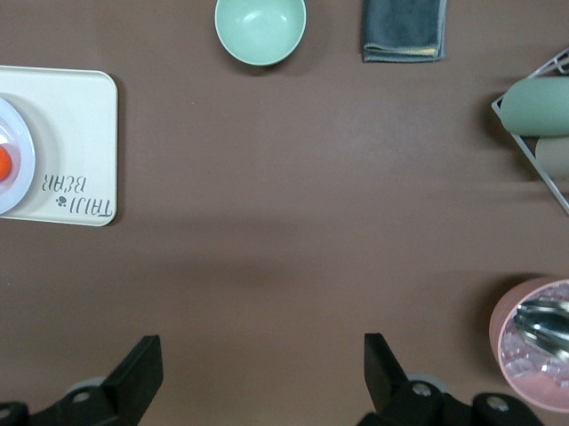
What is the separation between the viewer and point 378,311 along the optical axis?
593mm

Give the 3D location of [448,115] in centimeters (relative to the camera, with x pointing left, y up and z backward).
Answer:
(-25.8, 15.7, -54.5)

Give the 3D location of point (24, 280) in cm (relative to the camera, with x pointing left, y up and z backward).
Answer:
(49.1, -12.5, -63.8)

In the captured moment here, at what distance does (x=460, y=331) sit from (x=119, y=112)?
2.285 ft

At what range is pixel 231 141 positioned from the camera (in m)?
0.579

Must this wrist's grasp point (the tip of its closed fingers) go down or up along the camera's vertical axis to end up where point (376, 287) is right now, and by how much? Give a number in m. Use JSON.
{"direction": "down", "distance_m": 0.065}

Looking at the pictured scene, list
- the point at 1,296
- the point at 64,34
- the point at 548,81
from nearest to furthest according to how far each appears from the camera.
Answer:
the point at 548,81, the point at 64,34, the point at 1,296

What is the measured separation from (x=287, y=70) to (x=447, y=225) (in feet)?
1.201

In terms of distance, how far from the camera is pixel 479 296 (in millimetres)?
575

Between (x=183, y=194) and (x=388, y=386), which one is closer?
(x=388, y=386)

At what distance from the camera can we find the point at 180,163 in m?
0.591

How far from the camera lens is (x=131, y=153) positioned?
23.49 inches

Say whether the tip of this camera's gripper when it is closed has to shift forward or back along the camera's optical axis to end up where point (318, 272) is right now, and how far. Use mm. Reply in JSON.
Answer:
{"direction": "forward", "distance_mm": 430}

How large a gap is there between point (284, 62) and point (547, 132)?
38.8 cm

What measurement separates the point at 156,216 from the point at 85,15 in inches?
14.07

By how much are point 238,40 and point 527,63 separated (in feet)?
1.480

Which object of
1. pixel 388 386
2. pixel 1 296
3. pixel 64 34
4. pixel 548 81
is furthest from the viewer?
pixel 1 296

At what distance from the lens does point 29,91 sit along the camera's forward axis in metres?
0.595

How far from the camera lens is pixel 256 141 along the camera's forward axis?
0.576 m

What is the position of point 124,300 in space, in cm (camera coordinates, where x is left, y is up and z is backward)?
(29.9, -15.8, -62.9)

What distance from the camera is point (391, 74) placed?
0.545 metres

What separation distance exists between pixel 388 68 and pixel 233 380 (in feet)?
1.982

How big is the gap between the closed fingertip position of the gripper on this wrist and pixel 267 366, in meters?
0.507

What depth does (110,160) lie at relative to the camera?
1.961ft

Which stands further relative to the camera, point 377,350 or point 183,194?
point 183,194

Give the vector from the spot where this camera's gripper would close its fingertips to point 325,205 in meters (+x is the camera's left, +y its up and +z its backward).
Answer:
(-0.076, 0.075, -0.415)

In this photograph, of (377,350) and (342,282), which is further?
(342,282)
